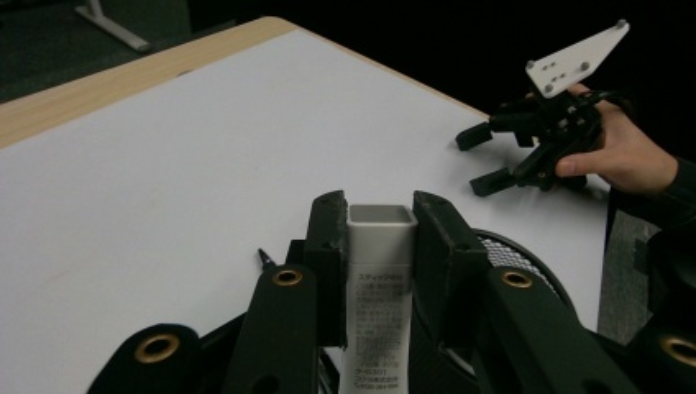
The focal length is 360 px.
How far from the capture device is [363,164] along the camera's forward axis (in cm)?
38.3

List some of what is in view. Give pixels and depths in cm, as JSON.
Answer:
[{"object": "tube", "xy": [378, 279], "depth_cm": 9.8}]

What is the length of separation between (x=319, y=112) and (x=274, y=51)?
0.504 ft

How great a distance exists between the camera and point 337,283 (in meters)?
0.077

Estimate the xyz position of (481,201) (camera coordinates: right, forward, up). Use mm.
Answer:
(141, 375, -4)

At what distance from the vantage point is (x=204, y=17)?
5.301ft

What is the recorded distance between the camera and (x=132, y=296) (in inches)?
9.75

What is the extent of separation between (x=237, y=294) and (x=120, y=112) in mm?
253

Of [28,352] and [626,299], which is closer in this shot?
[28,352]

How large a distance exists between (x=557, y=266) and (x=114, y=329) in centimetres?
36.5

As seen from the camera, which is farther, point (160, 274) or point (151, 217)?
point (151, 217)

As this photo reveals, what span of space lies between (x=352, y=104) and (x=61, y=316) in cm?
35.7

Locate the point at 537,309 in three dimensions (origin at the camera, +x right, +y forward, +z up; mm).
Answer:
(33, 61, -19)

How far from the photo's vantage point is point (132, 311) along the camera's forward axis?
0.241 m

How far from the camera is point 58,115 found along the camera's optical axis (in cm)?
38.1

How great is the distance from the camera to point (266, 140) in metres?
0.383

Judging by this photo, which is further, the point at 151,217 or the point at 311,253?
the point at 151,217

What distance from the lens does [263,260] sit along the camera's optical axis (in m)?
0.274
